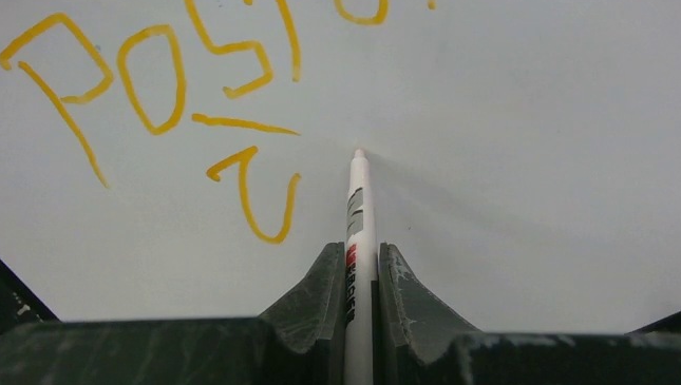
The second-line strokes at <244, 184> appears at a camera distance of 20.8 cm.
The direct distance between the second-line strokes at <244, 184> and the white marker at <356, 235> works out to 8.4 cm.
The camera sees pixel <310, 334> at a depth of 7.5 cm.
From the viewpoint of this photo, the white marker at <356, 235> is 14.2 cm away.
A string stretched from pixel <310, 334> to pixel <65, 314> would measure 20.5 cm.
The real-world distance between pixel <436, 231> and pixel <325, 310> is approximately 13.9 cm.
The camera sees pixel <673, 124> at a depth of 19.5 cm.
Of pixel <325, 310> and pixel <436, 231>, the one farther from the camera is pixel <436, 231>.
